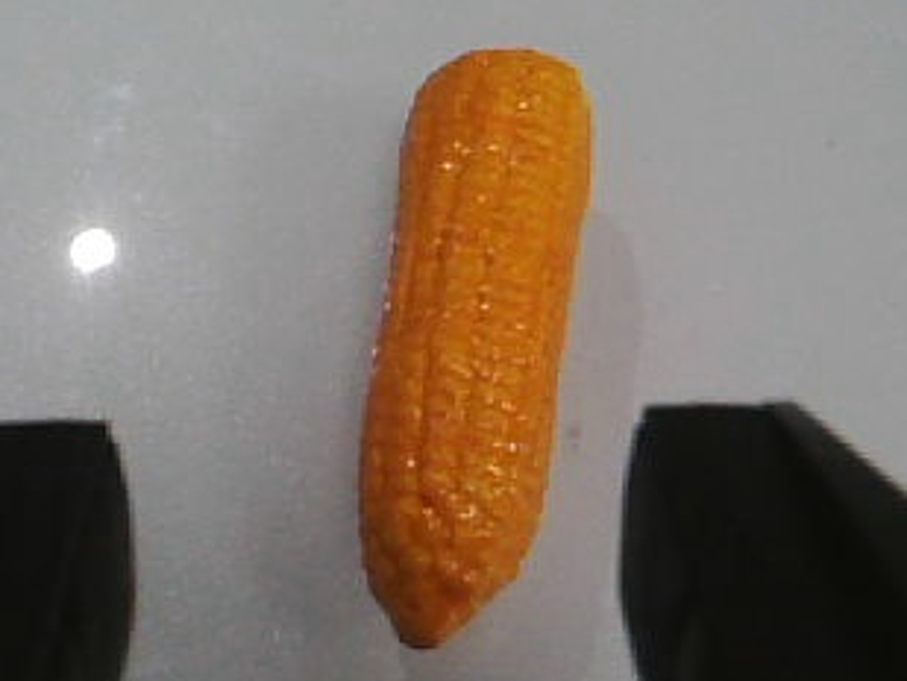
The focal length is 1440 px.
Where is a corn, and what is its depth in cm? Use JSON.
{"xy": [500, 139], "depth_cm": 31.5}
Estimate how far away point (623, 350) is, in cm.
33.4
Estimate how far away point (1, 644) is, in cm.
8.5
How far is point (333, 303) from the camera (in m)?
0.345
